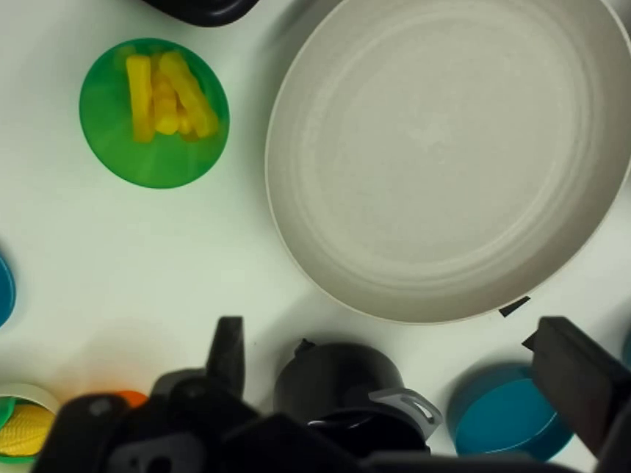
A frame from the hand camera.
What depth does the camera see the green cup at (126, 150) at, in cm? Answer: ~30.7 cm
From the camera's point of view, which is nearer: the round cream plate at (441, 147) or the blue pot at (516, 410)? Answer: the round cream plate
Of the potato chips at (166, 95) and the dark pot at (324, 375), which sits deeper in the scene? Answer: the dark pot
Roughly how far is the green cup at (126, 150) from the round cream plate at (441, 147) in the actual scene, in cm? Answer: ~21.4 cm
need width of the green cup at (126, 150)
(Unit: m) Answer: ~0.080 m
